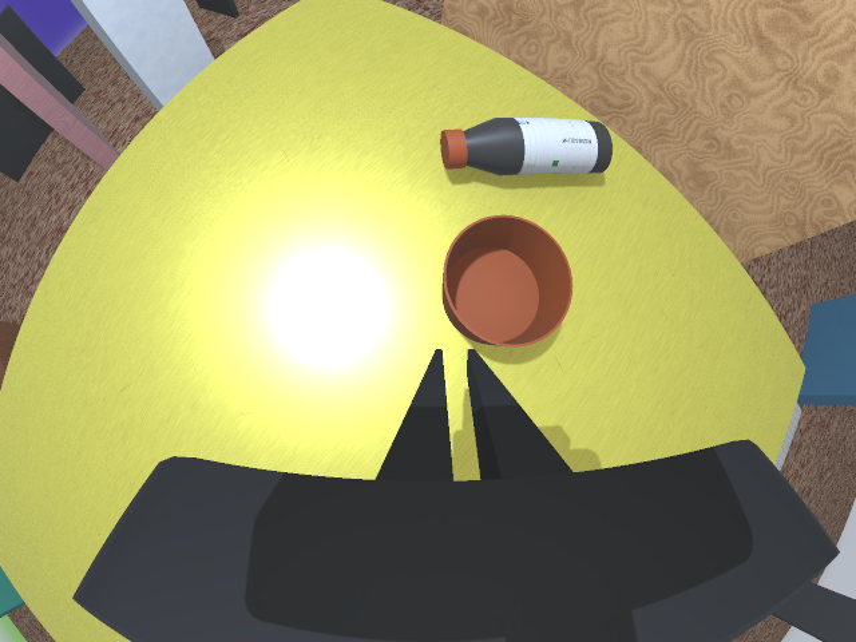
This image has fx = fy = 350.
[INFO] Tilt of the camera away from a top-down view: 9°
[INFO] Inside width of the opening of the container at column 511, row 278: 8 cm
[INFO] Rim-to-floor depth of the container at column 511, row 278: 4 cm
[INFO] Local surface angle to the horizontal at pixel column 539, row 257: 85°
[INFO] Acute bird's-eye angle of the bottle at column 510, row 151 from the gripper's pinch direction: 10°
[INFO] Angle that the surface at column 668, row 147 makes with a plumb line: 0°
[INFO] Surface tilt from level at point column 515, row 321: 0°
